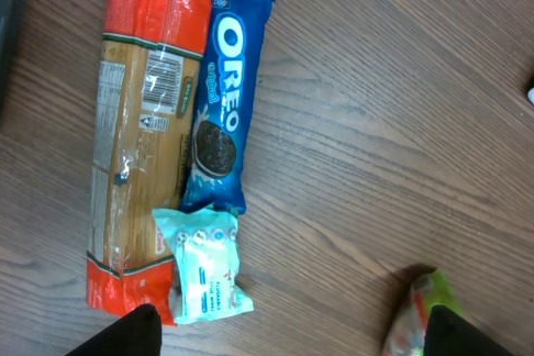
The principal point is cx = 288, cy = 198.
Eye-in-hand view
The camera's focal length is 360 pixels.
Operator: camera frame is x right, y down, z forward. where is the teal packet, in meters?
Robot: (-0.073, 0.092, 0.323)
